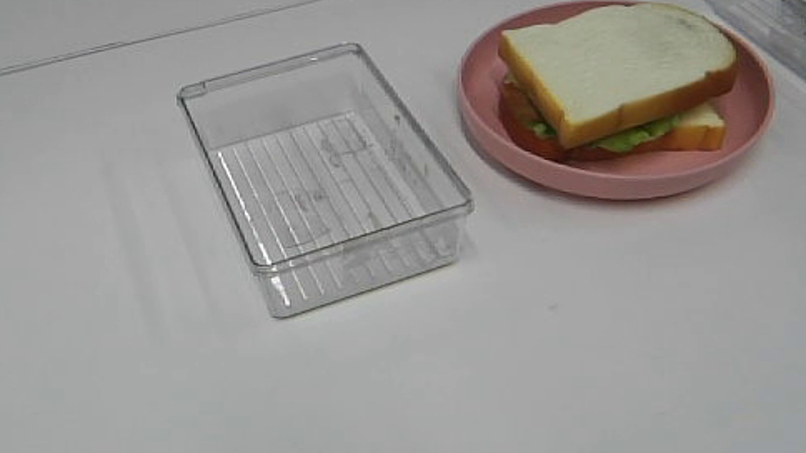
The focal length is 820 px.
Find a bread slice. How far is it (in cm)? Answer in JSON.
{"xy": [603, 72], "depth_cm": 52.8}
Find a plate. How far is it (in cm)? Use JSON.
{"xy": [655, 174], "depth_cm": 53.3}
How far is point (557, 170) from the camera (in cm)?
51.5
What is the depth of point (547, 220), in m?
0.520
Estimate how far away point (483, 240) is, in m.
0.511
